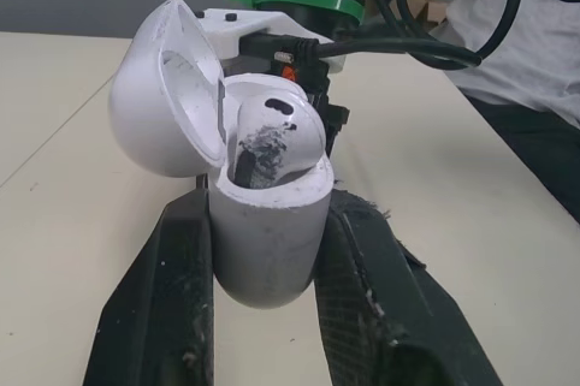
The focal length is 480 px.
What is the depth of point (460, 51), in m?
0.208
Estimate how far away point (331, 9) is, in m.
0.250
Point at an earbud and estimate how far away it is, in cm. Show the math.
Position in the image: (283, 141)
Edges: (237, 137), (325, 143)
Size in the image = sqrt((325 - 237)**2 + (143 - 137)**2) = 88 px
Actual size ~ 1.4 cm
Depth = focal length * actual size / size in the image = 480 * 1.4 / 88 = 7.6 cm
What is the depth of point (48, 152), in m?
0.379
